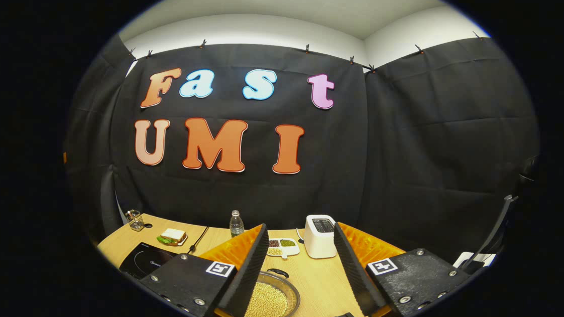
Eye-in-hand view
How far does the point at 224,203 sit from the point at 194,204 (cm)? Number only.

18.1

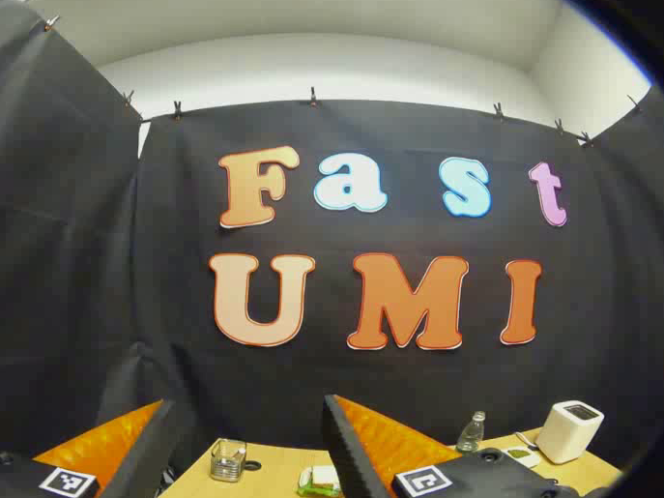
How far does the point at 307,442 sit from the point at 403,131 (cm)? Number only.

119.3

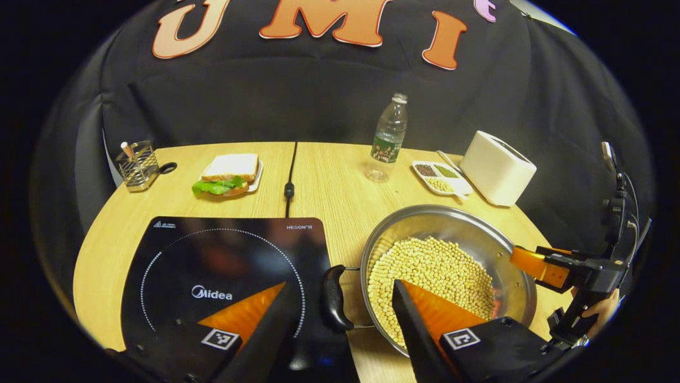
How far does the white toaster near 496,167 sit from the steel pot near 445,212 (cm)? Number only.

35.0

